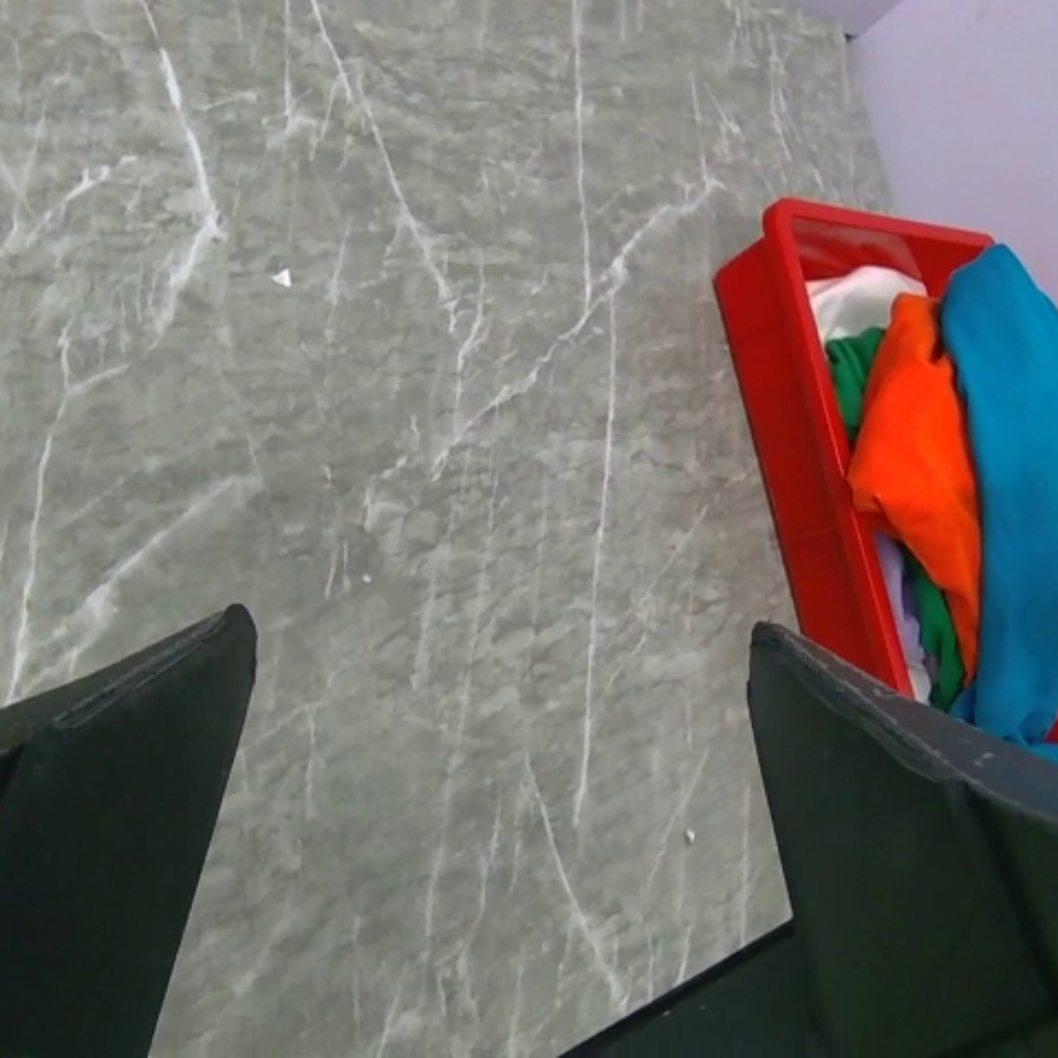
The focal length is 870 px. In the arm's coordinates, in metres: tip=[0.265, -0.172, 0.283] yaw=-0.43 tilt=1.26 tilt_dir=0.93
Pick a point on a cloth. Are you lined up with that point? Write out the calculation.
Cloth: at (911, 468)
Going straight down, the gripper lands at: (168, 736)
Error right in the picture ≈ 0.365 m
Error up in the picture ≈ 0.168 m
Picture right, in the arm's axes = (cos(yaw), sin(yaw)) = (cos(-0.43), sin(-0.43)) = (0.909, -0.417)
Picture up, in the arm's axes = (-sin(yaw), cos(yaw)) = (0.417, 0.909)
Move = error right × picture right + error up × picture up = 0.365 × (0.909, -0.417) + 0.168 × (0.417, 0.909) = (0.402, 0.001) m
New position = tip + move = (0.265, -0.172) + (0.402, 0.001) = (0.667, -0.171) m
Length of the move = √(0.402² + 0.001²) = 0.402 m
Lined up (within 0.02 m)? 0.402 ≥ 0.02, so no
